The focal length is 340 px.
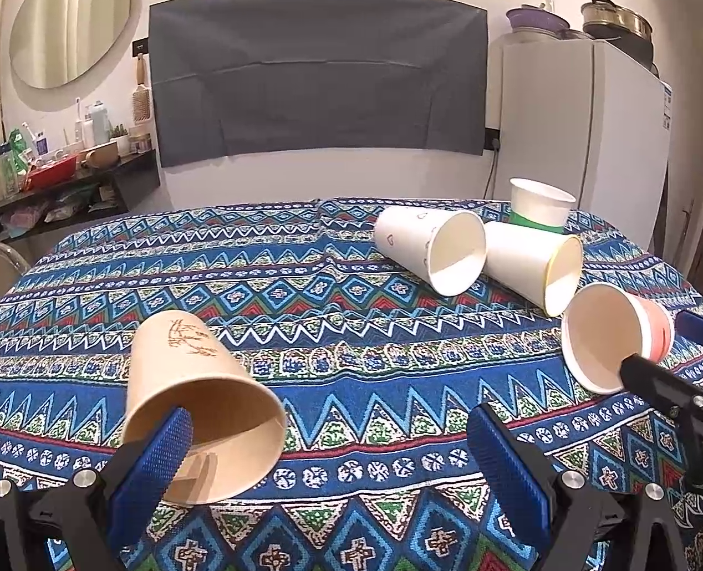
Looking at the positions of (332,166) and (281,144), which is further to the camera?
(332,166)

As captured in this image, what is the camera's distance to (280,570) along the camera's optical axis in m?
0.10

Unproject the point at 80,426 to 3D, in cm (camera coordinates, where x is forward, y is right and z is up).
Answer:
(14.3, -16.2, -8.2)

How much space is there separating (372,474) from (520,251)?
212 mm

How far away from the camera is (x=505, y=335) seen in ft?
0.79

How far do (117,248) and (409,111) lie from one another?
1.01 m

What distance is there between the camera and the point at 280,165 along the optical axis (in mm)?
1070

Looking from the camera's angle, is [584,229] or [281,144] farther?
[281,144]

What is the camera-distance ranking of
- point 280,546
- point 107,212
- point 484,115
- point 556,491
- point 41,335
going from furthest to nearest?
point 484,115, point 107,212, point 41,335, point 280,546, point 556,491

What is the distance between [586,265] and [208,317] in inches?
17.27

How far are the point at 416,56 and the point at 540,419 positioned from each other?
1.18 meters

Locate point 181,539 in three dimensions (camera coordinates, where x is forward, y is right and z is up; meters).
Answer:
(0.102, -0.072, -0.108)

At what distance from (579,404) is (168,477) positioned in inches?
8.98

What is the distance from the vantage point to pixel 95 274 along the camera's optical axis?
1.026ft

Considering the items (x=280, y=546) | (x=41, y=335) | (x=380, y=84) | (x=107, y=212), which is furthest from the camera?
(x=380, y=84)

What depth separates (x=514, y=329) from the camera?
9.68 inches

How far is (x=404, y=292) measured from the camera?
289mm

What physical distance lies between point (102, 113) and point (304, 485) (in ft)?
4.09

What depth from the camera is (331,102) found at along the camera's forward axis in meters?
1.00

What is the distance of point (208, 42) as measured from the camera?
31.95 inches

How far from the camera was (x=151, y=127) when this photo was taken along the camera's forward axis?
0.90 metres

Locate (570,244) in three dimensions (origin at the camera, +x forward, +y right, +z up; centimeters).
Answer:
(24.7, 18.7, 3.8)
